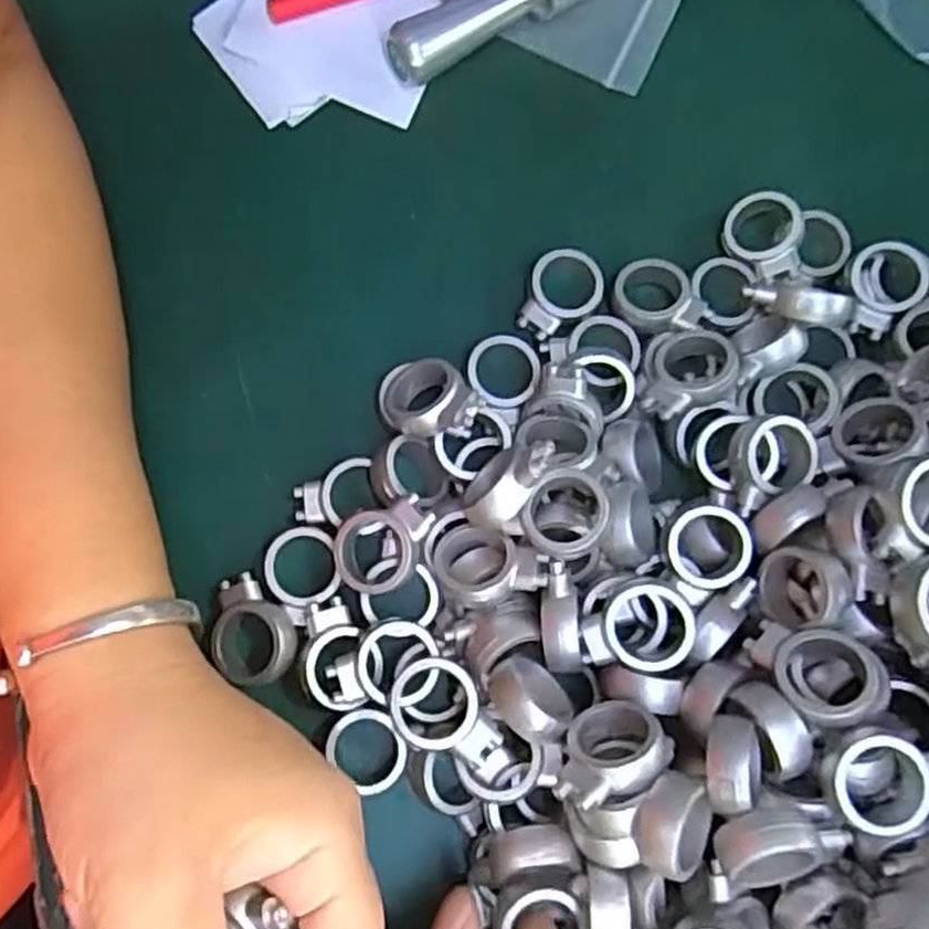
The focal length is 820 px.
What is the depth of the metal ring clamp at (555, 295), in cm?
28.6
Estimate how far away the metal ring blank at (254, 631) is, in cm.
25.8
